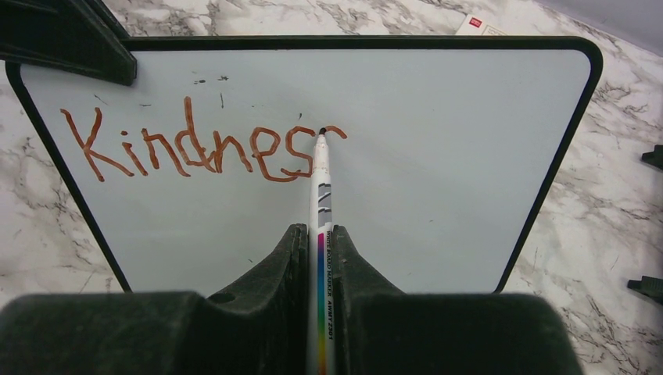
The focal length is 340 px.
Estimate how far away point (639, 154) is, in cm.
38.0
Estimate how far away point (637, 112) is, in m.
0.399
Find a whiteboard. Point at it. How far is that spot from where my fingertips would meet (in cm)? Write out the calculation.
Where the fingertips would meet: at (321, 234), depth ≈ 14.9 cm
Whiteboard: at (456, 111), depth ≈ 18.0 cm
Forward = object depth − fingertip depth = 18.0 − 14.9 = 3.1 cm
Right of the fingertips ≈ 7.1 cm
Down from the fingertips ≈ -6.2 cm
Straight-line distance = √(forward² + right² + down²) = √(3.1² + 7.1² + (-6.2)²) = 9.9 cm
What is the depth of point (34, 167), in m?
0.328
